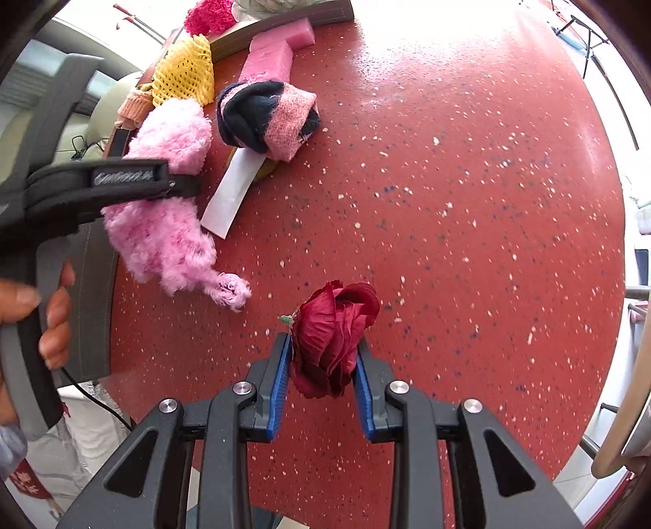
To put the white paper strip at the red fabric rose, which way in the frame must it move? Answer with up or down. Down.
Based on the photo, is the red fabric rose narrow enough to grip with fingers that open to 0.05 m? Yep.
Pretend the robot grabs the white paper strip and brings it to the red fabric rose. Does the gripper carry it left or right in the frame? Right.
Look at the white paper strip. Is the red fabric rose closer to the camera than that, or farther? Closer.
